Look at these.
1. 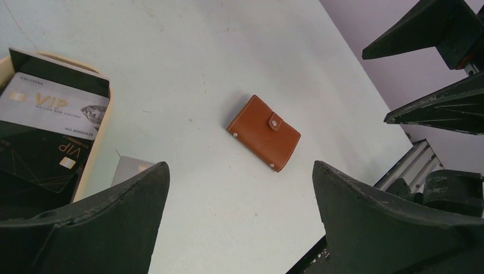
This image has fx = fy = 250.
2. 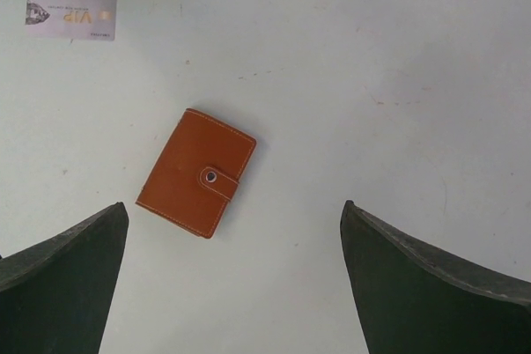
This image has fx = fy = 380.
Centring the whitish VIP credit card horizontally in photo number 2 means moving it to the right.
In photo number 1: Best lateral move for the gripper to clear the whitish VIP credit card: right.
